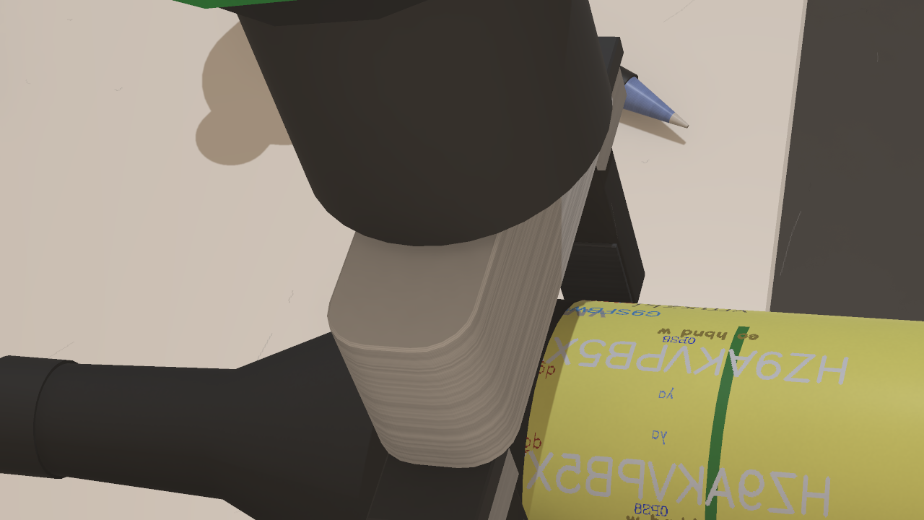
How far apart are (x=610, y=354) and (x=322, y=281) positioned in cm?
51.5

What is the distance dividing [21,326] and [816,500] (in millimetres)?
586

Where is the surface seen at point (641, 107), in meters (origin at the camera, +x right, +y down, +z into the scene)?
(0.084, -0.071, 1.014)

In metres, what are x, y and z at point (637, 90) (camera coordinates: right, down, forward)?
(0.082, -0.079, 1.014)

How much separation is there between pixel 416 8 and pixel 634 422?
0.453 feet

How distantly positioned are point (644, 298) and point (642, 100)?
0.10 metres

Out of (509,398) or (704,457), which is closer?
(509,398)

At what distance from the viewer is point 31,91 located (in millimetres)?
1040

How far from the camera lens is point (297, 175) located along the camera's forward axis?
39.74 inches

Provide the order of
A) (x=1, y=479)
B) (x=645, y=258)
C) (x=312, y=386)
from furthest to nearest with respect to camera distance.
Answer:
1. (x=645, y=258)
2. (x=1, y=479)
3. (x=312, y=386)

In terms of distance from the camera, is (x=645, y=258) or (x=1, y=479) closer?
(x=1, y=479)

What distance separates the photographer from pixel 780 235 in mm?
1812

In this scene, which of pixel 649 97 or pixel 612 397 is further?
pixel 649 97

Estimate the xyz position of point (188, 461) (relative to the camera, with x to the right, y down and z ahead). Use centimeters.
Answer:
(-6.5, 4.8, 51.7)

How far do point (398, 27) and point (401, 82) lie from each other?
1.3cm

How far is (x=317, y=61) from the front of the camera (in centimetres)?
36.3

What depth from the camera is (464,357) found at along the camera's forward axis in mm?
389

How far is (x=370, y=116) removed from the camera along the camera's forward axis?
0.37 metres

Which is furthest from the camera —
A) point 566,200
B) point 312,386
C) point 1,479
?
point 1,479

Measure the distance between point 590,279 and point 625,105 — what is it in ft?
1.70

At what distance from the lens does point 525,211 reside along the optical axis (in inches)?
15.46

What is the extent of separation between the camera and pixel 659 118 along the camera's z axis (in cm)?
101.4

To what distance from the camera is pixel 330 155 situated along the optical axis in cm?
38.5
